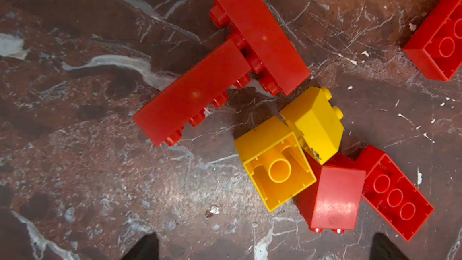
When the marble is dragged toward the photo's centre, which side of it leads, left or right?
Right.

If a robot used the yellow lego at pixel (277, 166)'s position as its estimate of where the marble is, which way would that estimate be off in the image, left or right?
Right.

